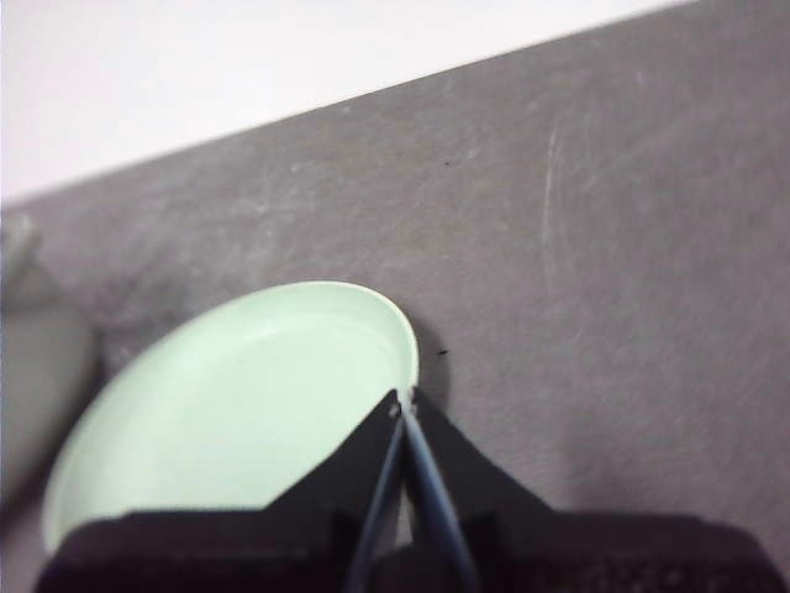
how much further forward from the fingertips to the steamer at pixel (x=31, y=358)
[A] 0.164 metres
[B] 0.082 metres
[A] 0.164 metres

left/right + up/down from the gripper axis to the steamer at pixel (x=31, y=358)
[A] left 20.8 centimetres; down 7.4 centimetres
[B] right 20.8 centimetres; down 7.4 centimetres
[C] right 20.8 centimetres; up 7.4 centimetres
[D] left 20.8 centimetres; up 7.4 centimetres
[A] left 20.8 centimetres; down 7.4 centimetres

